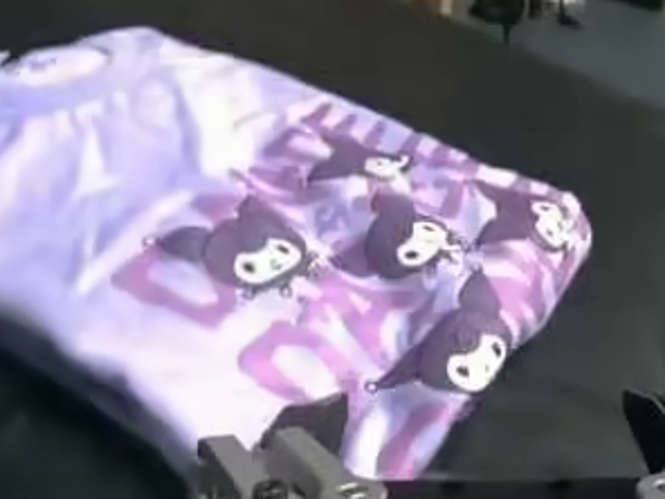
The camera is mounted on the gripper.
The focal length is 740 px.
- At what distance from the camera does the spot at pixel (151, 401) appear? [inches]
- Around 8.2 in
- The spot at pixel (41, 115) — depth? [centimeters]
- Around 30.3 cm
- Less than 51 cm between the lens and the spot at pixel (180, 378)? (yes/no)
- Yes
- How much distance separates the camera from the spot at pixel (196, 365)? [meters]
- Around 0.215 m
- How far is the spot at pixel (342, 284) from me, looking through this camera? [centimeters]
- Around 25.2 cm
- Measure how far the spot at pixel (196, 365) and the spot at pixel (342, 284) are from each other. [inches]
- Around 2.3 in
